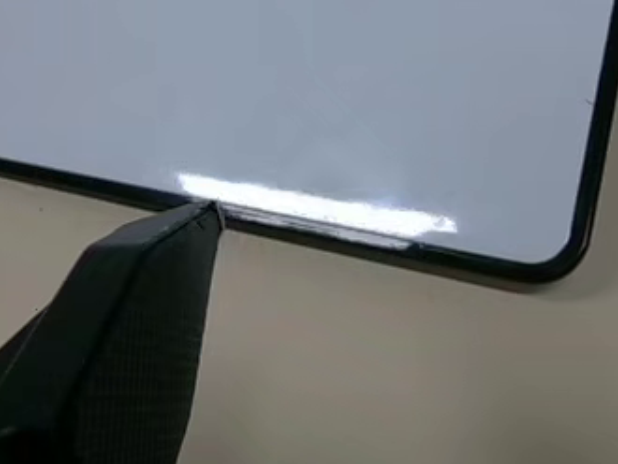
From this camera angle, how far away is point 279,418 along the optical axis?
6.45 inches

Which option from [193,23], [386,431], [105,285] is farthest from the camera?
[193,23]

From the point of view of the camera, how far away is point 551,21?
19.2 centimetres

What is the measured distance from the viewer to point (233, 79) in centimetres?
22.2

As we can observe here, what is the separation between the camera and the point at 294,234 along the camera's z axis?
20.4cm

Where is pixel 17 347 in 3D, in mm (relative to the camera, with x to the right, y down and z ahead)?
(-26, 10, 72)

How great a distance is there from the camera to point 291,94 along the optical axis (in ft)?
0.701

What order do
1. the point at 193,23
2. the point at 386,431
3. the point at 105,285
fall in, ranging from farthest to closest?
the point at 193,23, the point at 386,431, the point at 105,285

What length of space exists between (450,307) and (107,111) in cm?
12.3

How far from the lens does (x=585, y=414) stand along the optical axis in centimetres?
15.6

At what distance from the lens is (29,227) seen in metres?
0.233

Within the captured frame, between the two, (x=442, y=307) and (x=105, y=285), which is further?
(x=442, y=307)

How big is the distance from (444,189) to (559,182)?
0.029m

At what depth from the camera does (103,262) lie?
3.10 inches

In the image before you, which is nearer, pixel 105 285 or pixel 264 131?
pixel 105 285

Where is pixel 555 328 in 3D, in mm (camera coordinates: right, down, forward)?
(60, 24, 178)

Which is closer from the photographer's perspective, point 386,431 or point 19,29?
point 386,431

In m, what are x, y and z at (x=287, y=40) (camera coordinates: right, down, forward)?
(-0.006, -0.058, 0.219)

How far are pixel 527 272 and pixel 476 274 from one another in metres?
0.013

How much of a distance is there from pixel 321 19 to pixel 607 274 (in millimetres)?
110

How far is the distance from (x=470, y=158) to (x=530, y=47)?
3.5 cm

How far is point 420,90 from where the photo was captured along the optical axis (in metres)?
0.200

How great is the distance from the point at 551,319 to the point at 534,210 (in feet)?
0.089
